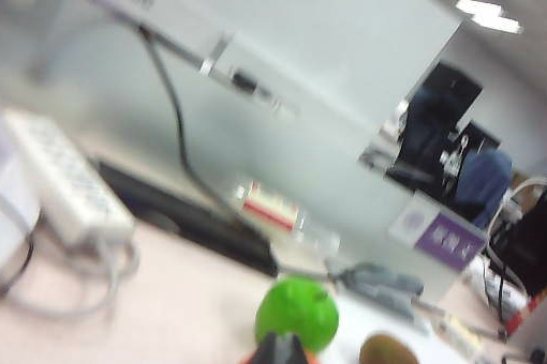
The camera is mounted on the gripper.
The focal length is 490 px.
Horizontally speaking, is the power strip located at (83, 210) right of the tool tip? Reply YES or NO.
NO.
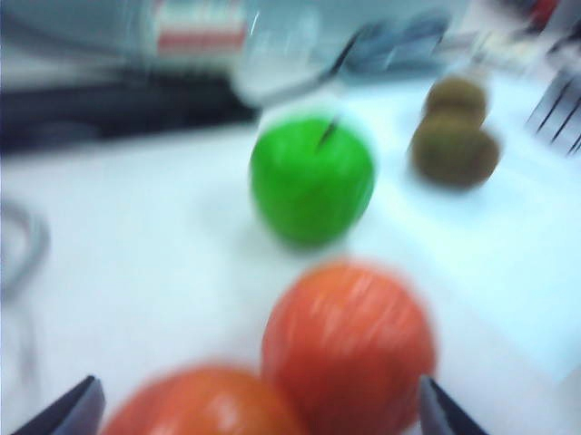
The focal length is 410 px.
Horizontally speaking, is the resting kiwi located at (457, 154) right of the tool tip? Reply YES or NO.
YES.
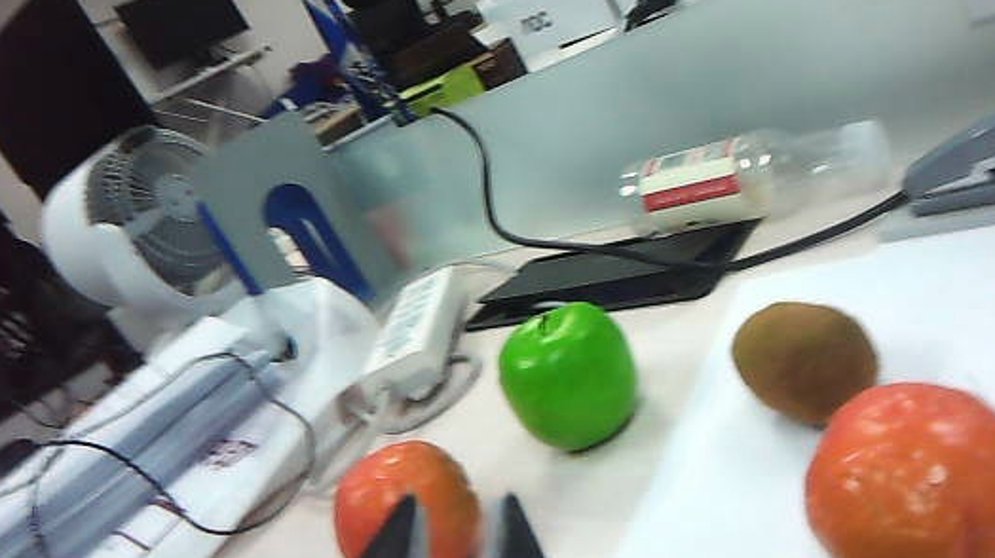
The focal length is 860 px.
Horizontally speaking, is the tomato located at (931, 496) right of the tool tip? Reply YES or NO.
YES.
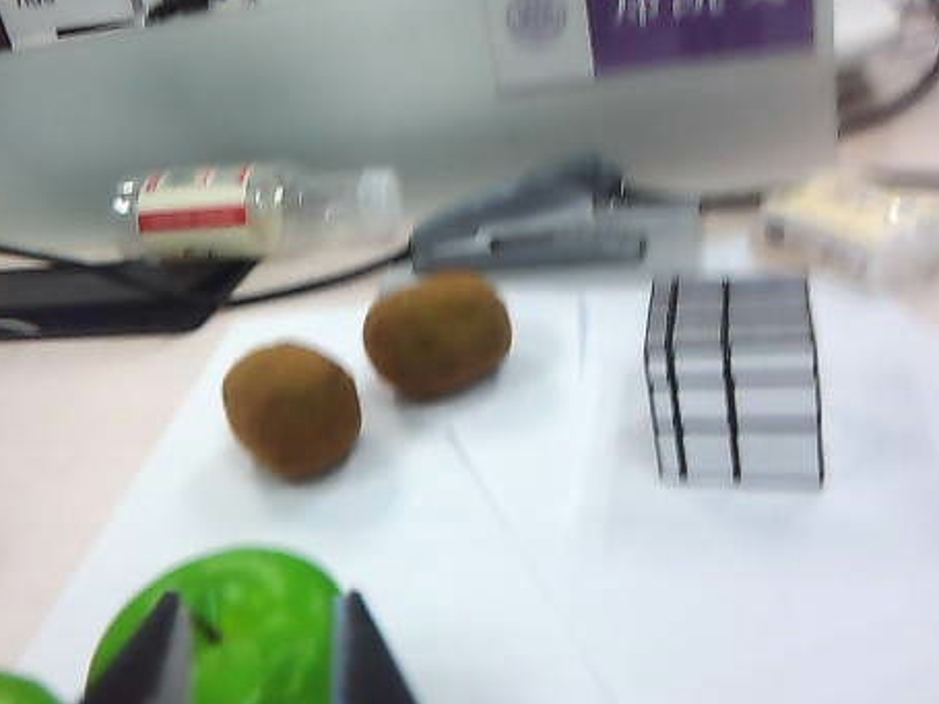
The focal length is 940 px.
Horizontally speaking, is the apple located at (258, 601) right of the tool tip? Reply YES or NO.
NO.
